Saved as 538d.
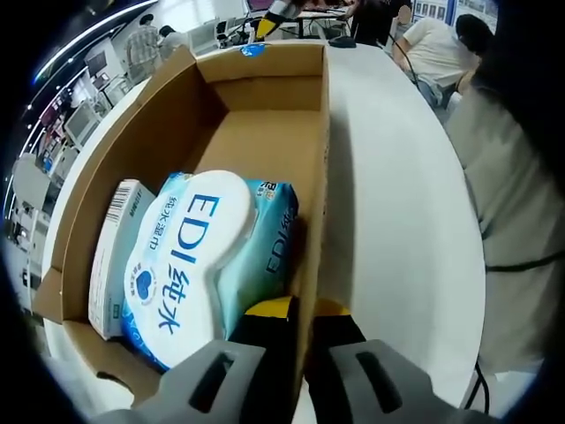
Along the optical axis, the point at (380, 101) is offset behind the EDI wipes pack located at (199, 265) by fourteen centimetres.
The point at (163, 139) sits fourteen centimetres from the camera.
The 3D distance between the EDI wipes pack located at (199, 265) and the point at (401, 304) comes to fourteen centimetres.
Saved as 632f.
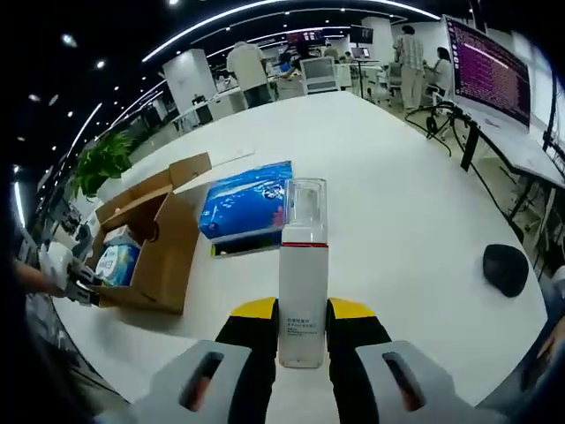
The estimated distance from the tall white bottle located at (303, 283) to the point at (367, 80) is four hundred twenty-eight centimetres.
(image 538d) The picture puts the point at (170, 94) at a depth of thirteen centimetres.
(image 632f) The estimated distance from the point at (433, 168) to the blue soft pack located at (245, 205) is thirty-four centimetres.
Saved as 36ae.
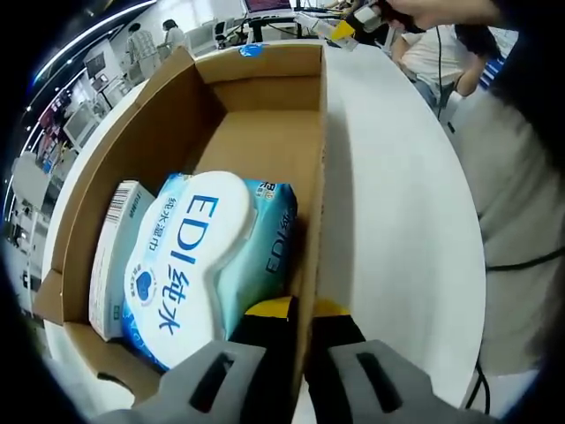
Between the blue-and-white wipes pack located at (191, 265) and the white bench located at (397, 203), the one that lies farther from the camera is the white bench.
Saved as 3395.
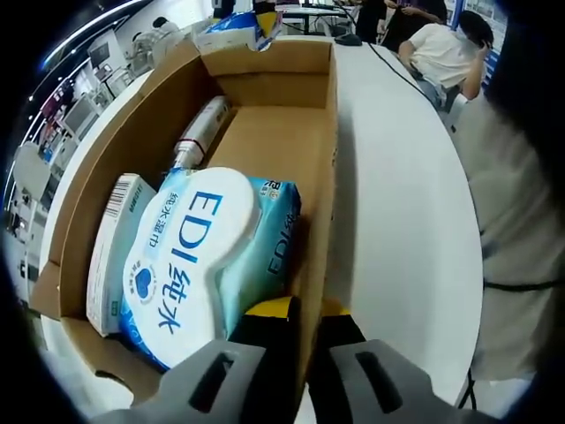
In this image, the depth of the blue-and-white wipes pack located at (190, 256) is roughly eight centimetres.
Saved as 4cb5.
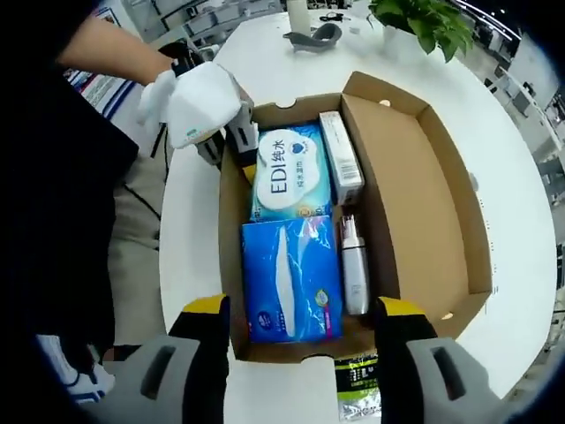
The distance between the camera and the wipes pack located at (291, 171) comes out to twenty-one centimetres.
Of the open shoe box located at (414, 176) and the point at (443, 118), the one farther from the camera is the point at (443, 118).
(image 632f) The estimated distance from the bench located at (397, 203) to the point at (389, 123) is thirty-four centimetres.
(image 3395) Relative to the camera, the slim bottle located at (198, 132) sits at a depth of sixteen centimetres.
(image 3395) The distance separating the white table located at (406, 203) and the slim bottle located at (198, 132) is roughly twenty-one centimetres.
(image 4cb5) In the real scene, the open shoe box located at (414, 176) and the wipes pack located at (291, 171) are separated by fifteen centimetres, point to point.
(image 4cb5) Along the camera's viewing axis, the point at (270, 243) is nineteen centimetres out.
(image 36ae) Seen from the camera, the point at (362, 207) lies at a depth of fifteen centimetres.
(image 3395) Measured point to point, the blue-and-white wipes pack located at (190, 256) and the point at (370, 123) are twenty-two centimetres apart.
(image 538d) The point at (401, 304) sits eleven centimetres from the camera.
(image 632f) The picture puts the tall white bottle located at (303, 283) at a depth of ten centimetres.
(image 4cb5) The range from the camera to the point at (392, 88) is nineteen centimetres.
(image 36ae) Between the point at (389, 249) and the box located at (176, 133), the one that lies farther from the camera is the box located at (176, 133).
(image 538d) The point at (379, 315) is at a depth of eleven centimetres.
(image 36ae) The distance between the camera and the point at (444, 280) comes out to eleven centimetres.
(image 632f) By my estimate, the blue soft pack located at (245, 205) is twenty-two centimetres from the camera.
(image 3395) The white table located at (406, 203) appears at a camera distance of fifteen centimetres.
